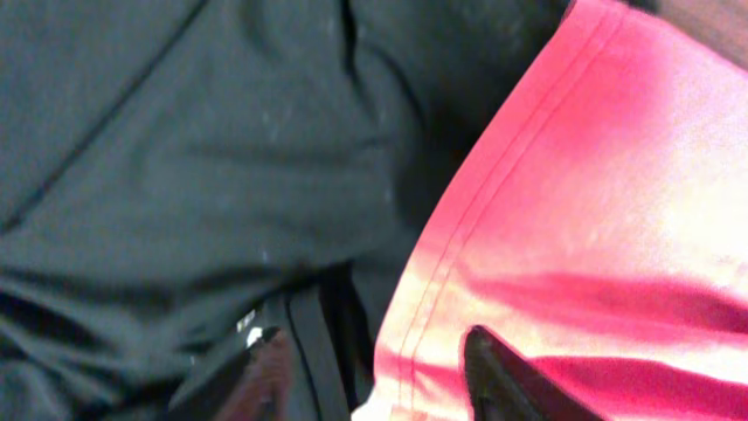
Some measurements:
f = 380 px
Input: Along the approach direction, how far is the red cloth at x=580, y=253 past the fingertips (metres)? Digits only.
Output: 0.063
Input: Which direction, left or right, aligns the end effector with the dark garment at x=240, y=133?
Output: left
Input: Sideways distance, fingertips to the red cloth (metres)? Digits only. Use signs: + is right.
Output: 0.085
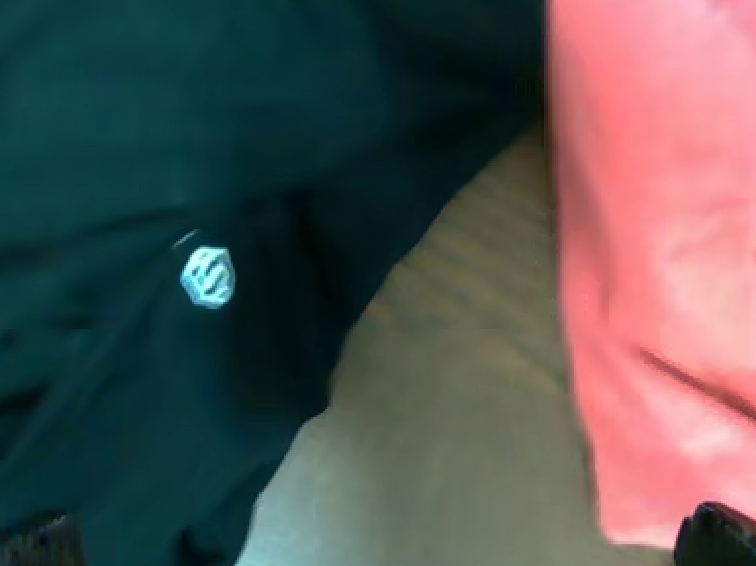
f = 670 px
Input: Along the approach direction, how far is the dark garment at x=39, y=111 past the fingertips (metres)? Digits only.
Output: 0.180
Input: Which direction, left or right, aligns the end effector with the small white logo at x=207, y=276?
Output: left
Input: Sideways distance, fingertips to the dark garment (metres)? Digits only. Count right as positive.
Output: -0.127
